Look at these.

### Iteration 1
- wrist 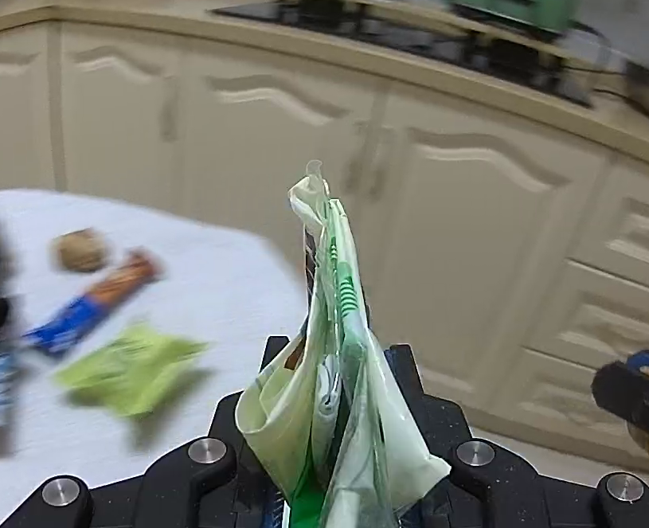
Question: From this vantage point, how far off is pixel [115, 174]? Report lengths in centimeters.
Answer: 119.8 cm

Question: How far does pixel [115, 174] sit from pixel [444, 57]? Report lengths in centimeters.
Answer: 83.3 cm

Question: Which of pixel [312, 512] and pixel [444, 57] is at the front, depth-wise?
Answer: pixel [312, 512]

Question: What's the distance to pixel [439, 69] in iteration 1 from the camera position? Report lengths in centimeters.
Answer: 80.3 cm


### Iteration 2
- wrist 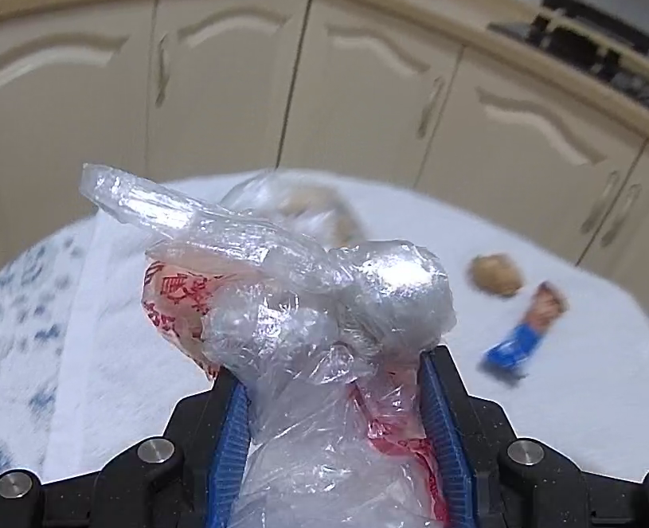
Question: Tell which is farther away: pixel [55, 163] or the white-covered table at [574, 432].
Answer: pixel [55, 163]


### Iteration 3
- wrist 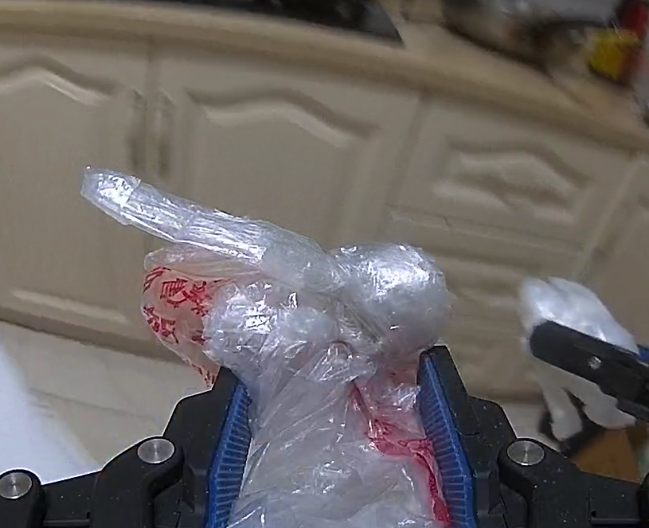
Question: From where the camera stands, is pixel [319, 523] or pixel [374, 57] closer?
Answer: pixel [319, 523]


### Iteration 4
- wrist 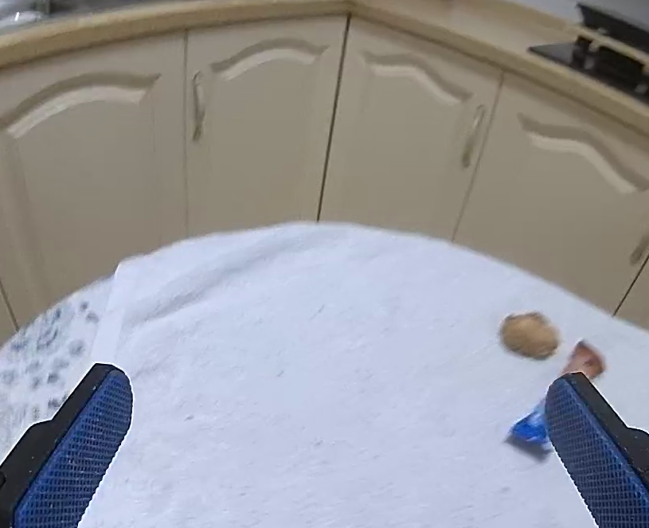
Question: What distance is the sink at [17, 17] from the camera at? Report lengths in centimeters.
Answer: 75.1 cm

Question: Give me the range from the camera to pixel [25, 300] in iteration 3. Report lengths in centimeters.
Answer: 106.7 cm

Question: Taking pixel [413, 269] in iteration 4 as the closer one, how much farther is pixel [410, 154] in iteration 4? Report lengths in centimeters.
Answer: 79.0 cm

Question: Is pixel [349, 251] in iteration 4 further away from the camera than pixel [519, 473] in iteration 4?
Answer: yes

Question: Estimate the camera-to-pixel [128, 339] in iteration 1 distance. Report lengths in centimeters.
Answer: 26.7 cm

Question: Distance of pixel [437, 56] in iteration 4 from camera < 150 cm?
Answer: yes

